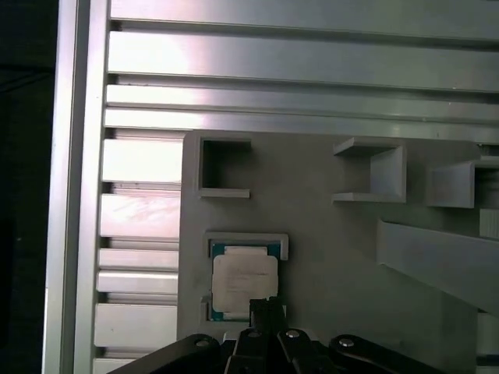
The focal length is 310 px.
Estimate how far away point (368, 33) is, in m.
0.23
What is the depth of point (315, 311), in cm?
22.1
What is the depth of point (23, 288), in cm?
104.0
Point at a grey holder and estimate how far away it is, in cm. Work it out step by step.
Location: (385, 155)
Edges: (369, 201), (370, 138)
Apparent size = √((370 − 369)² + (201 − 138)²) = 63 px
Real size ≈ 3.8 cm
Distance = focal length × real size / apparent size = 310 × 3.8 / 63 = 18.7 cm
